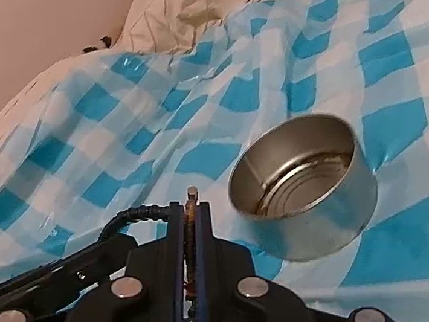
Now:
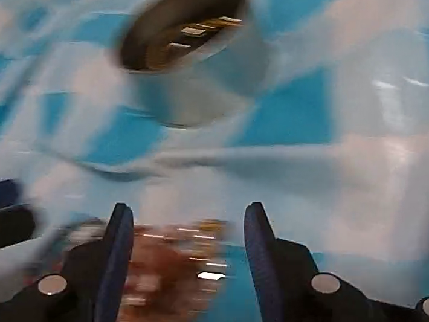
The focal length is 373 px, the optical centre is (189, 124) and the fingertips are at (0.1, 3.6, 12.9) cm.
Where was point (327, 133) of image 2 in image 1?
out of view
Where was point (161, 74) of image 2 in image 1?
[283, 218]
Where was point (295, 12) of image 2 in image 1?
[391, 140]
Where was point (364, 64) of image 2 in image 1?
out of view
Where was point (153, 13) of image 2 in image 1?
[265, 153]
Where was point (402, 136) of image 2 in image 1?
out of view
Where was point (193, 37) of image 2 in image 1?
[303, 173]
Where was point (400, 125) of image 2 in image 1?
out of view
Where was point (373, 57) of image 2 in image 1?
out of view
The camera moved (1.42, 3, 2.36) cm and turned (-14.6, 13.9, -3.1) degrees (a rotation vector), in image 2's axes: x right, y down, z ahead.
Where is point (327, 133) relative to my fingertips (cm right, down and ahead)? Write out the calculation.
In image 1: out of view, so can't triangulate
Depth: about 16.1 cm
Right of the camera: about 6.3 cm
Down from the camera: about 0.4 cm
From the fingertips = (right, down, depth) - fingertips = (6.3, 0.4, 16.1) - (0.1, 3.6, 12.9) = (6.2, -3.2, 3.2) cm
Between the fingers? no
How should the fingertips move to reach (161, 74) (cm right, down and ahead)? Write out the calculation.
In image 1: (283, 218)
Lens distortion: too large to triangulate
Depth: about 20.3 cm
Right of the camera = (x - centre x) * depth / focal length = (161 - 189) * 20.3 / 373 = -1.5 cm
Down from the camera = (y - centre y) * depth / focal length = (74 - 124) * 20.3 / 373 = -2.7 cm
From the fingertips = (right, down, depth) - fingertips = (-1.5, -2.7, 20.3) - (0.1, 3.6, 12.9) = (-1.6, -6.3, 7.4) cm
Between the fingers? no
